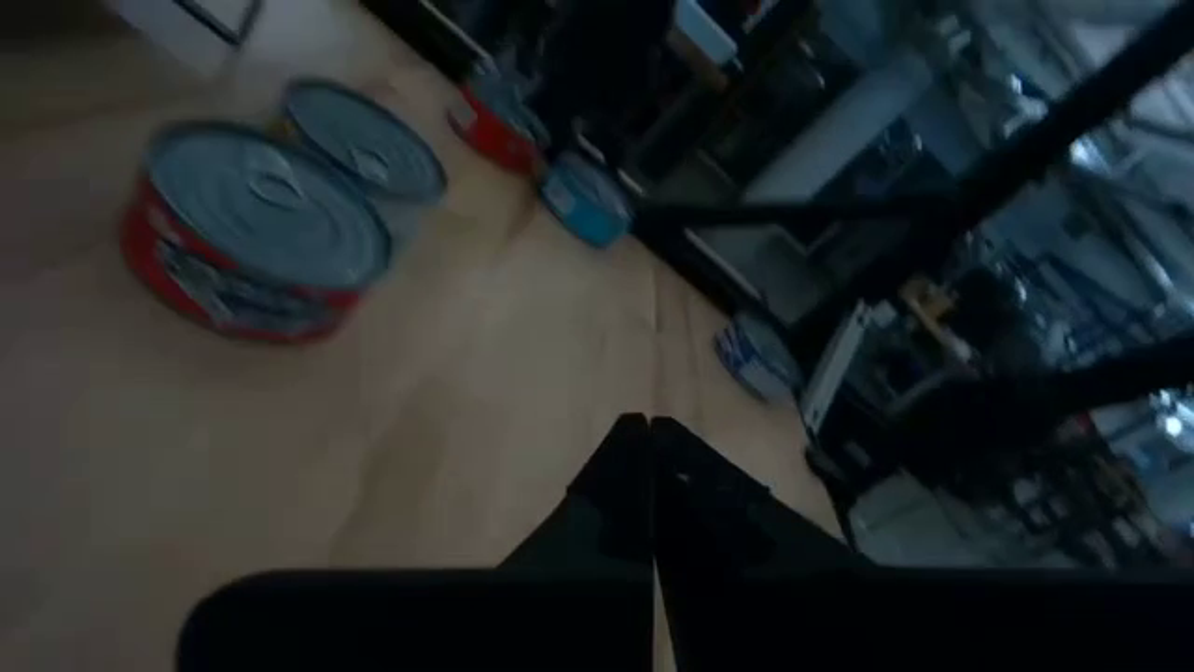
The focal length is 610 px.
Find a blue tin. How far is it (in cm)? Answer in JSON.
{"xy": [583, 195], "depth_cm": 48.4}
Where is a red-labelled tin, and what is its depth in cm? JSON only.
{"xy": [254, 241], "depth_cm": 19.7}
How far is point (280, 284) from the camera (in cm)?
19.6
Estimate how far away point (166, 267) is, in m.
0.190
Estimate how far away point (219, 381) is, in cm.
19.1
